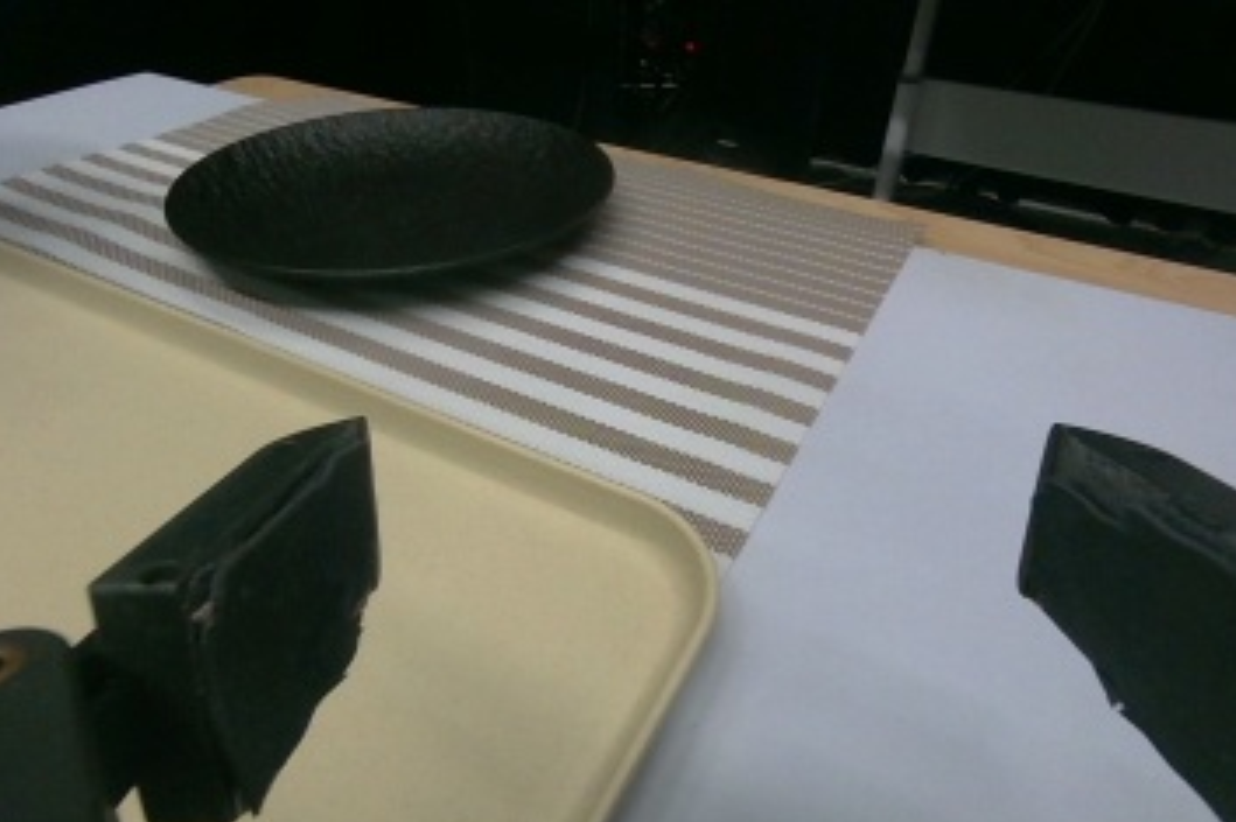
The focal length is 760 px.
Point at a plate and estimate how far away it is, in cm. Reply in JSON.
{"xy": [404, 190], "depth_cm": 38.8}
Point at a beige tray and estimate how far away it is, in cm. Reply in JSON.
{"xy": [64, 428], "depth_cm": 24.6}
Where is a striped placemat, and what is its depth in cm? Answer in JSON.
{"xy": [642, 351], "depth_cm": 29.4}
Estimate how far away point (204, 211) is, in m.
0.345
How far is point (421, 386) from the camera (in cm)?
27.4
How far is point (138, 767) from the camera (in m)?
0.061
